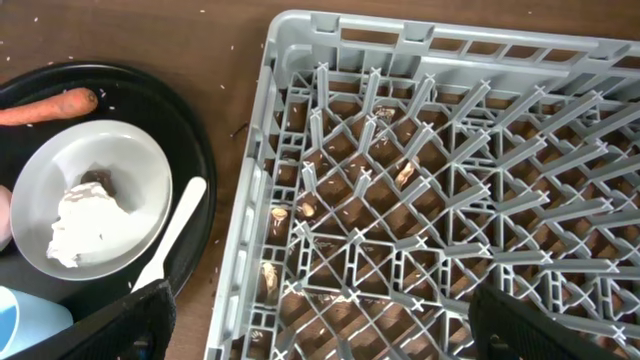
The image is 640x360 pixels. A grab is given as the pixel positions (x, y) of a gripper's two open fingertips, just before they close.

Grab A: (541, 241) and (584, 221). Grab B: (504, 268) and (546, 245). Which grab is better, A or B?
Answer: B

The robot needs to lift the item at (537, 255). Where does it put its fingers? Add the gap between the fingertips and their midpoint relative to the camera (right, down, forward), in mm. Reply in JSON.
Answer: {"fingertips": [[513, 244], [536, 276]], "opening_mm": 34, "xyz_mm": [193, 75, 300]}

